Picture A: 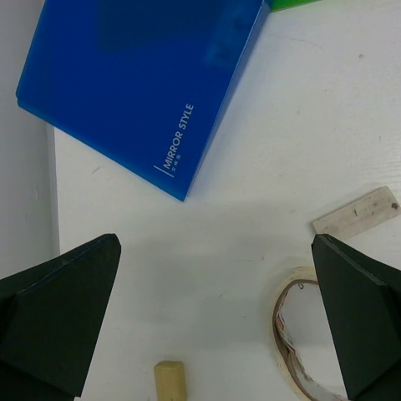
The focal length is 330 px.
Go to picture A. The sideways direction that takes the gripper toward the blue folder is left.
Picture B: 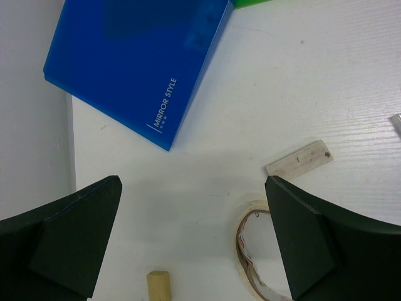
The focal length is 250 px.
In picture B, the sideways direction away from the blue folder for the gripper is right.
